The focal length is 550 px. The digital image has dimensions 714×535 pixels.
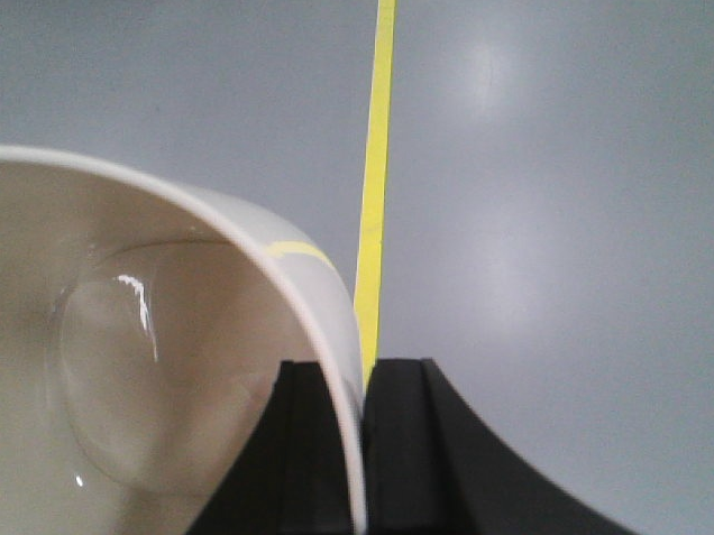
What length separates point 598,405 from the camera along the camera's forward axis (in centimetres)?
107.3

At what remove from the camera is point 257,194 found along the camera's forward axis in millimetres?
1360

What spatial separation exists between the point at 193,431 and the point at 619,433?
1043 mm

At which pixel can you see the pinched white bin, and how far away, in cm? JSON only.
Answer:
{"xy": [167, 369], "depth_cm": 19.7}

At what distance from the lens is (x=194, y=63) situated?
1.66 metres

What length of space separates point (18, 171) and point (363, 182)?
1272mm

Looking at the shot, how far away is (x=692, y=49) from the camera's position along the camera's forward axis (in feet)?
5.33

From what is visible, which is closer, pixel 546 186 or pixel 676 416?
pixel 676 416

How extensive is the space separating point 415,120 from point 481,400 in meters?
0.78

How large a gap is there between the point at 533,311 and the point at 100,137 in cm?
119.5

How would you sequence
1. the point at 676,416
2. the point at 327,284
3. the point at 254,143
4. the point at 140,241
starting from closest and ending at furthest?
the point at 327,284
the point at 140,241
the point at 676,416
the point at 254,143

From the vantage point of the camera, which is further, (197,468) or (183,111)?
(183,111)

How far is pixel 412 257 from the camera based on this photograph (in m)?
1.25

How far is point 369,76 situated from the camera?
1598 mm

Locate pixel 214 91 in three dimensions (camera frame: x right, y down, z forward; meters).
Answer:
(-0.407, -0.507, 1.584)

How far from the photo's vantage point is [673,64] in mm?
1588

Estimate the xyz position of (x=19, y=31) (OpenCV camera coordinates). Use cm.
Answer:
(-109.3, -76.6, 178.7)

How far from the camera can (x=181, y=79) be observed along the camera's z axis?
1617 millimetres
